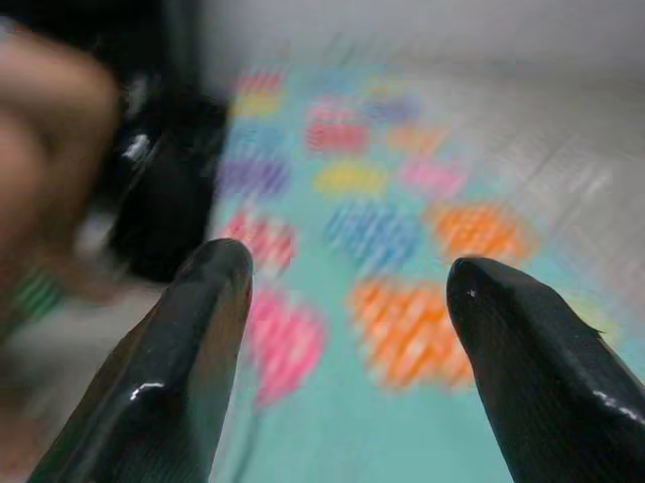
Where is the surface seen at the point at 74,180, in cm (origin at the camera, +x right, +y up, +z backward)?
(-47.7, 11.3, -77.2)

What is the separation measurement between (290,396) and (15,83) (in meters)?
0.60

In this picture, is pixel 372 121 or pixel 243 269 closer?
pixel 243 269

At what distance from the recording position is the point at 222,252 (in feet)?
0.30

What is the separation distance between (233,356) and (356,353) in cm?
35.4

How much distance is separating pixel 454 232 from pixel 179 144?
0.62m

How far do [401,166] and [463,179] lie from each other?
0.383 ft

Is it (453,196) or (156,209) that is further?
(156,209)

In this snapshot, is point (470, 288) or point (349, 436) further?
point (349, 436)

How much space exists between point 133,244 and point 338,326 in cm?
71.9

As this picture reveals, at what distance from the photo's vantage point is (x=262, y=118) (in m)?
0.91

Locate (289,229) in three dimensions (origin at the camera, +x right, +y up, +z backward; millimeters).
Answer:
(-50, 14, -586)

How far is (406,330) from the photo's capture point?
0.45 m

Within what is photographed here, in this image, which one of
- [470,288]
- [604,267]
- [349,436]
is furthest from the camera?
[604,267]

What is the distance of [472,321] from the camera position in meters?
0.09

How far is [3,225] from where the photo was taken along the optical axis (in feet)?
1.54

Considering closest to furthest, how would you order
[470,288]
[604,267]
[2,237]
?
[470,288], [2,237], [604,267]

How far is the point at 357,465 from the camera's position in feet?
1.09

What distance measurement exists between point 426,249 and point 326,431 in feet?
1.00

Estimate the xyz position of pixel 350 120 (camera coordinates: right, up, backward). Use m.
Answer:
(0.059, 0.279, -0.950)

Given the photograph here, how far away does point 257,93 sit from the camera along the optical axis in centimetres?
103.6

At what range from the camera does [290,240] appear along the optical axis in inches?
22.23

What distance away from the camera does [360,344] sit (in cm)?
43.3
